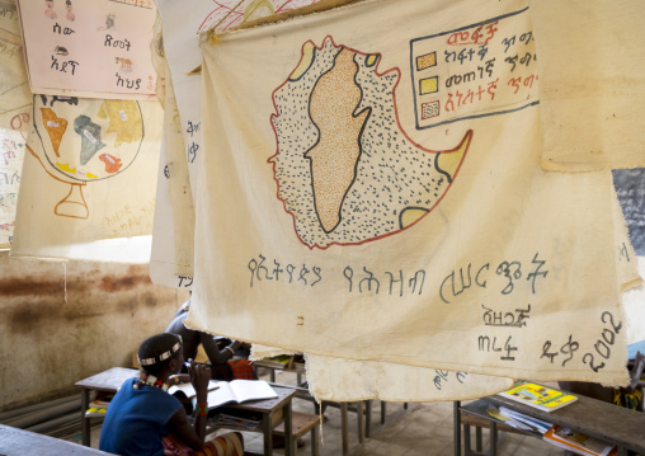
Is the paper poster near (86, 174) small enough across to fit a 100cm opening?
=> Yes
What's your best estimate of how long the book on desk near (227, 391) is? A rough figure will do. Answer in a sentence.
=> The estimate for the length of the book on desk near (227, 391) is 41cm.
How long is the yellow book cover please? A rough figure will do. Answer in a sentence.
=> The estimate for the length of the yellow book cover is 26cm.
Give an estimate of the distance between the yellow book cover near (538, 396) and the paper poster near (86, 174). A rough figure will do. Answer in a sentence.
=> The yellow book cover near (538, 396) and the paper poster near (86, 174) are 169cm apart.
